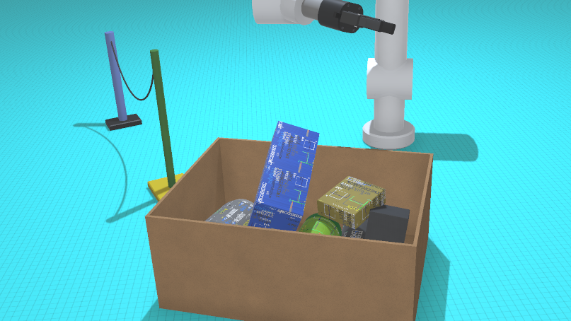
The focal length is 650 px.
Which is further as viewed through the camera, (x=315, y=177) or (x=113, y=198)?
(x=113, y=198)

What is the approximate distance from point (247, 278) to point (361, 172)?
1.054 feet

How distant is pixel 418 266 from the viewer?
954 mm

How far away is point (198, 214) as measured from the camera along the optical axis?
1.157 metres

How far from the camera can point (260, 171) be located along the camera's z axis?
1.232 metres

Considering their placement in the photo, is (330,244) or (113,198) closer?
(330,244)

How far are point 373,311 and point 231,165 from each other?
0.439 metres

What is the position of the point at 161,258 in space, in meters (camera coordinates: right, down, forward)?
(-0.190, 0.150, 0.998)

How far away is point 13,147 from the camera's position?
5.449ft

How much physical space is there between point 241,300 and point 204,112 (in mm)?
922

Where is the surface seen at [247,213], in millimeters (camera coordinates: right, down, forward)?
(-65, 89, 1101)

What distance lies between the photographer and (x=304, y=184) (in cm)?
99.6

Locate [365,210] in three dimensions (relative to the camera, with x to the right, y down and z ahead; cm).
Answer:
(12.7, 7.9, 102.7)

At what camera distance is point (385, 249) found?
881mm

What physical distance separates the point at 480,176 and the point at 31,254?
3.029 feet

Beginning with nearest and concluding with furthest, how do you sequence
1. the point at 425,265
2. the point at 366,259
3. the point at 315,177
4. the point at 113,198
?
the point at 366,259, the point at 425,265, the point at 315,177, the point at 113,198

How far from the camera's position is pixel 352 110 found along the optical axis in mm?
1791

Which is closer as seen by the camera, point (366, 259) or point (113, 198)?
point (366, 259)

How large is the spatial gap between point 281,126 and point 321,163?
155 mm

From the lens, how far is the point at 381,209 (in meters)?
1.044

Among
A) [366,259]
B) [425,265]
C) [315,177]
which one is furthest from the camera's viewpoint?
[315,177]

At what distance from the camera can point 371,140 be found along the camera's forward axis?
155.6cm

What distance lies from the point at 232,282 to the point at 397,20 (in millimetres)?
757
